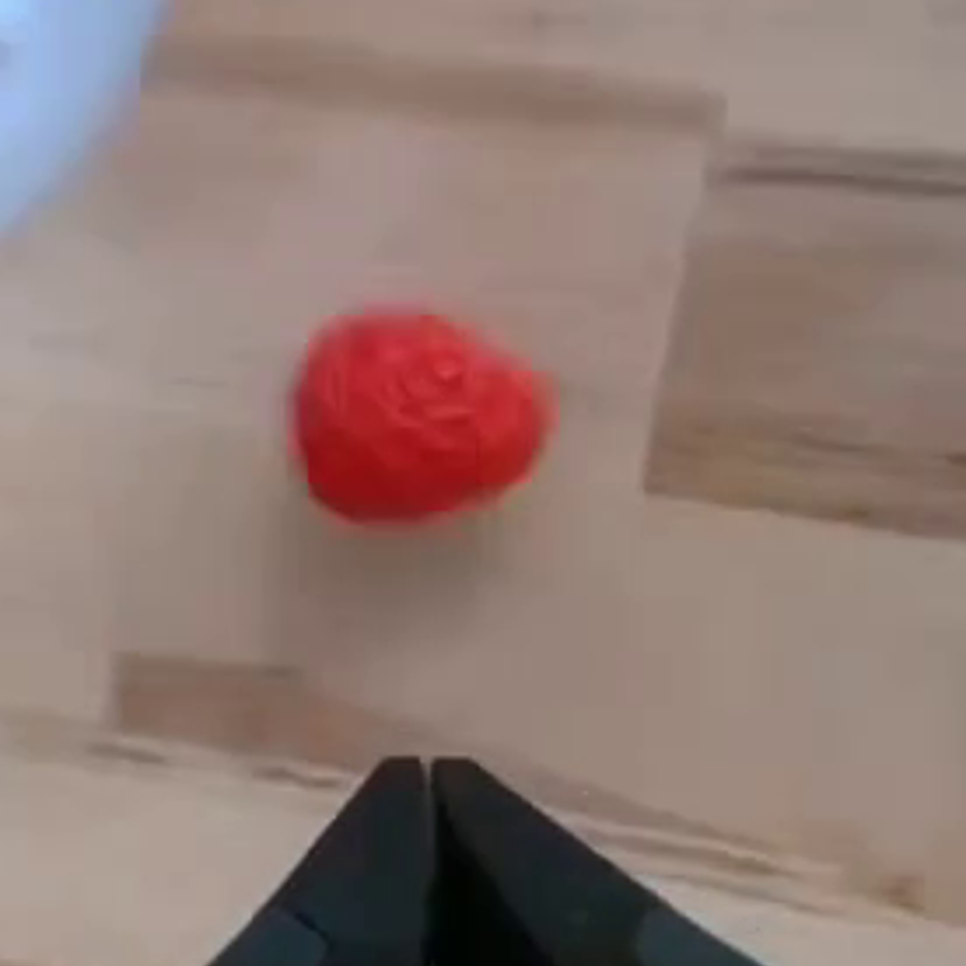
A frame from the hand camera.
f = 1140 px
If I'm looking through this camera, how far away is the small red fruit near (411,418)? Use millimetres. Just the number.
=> 123
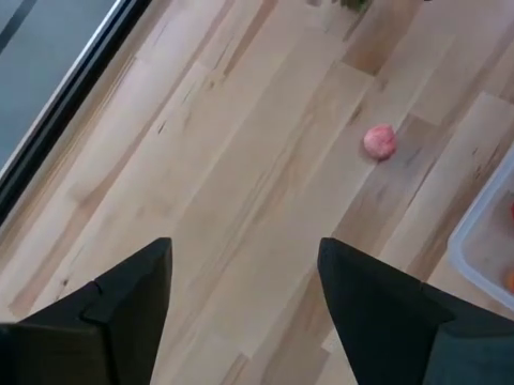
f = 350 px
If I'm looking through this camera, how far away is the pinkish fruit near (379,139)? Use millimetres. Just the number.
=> 314
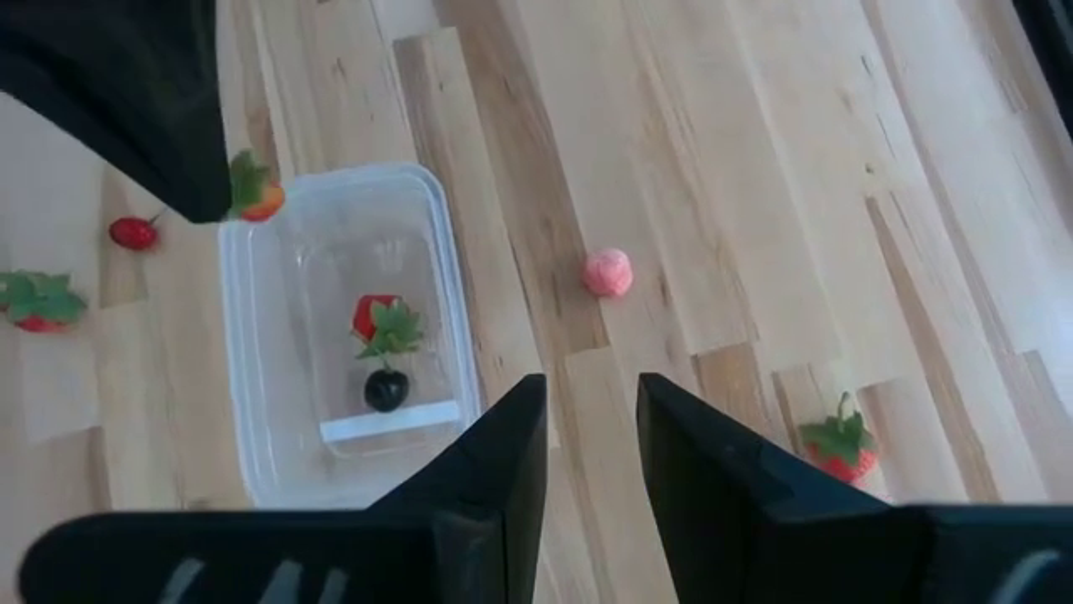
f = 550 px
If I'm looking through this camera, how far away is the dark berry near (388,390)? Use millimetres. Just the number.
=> 308
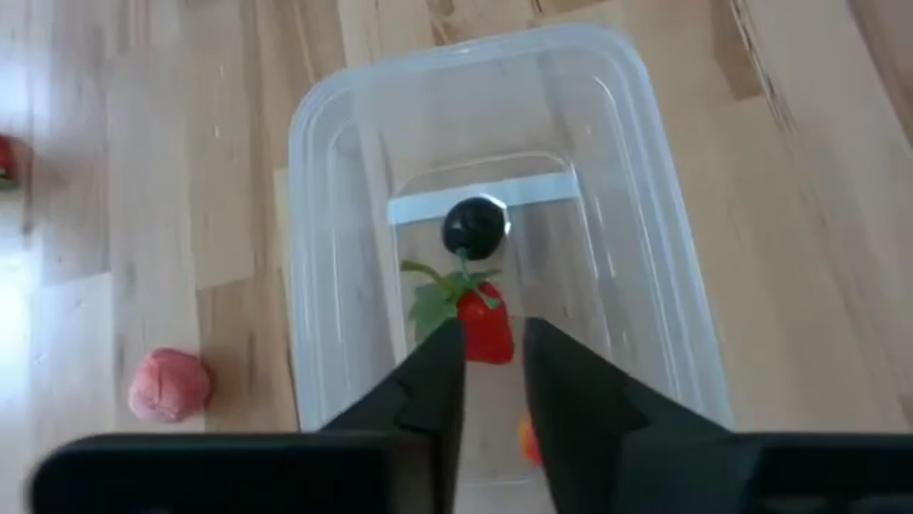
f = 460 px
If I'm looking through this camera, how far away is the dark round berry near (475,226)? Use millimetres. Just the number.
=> 181
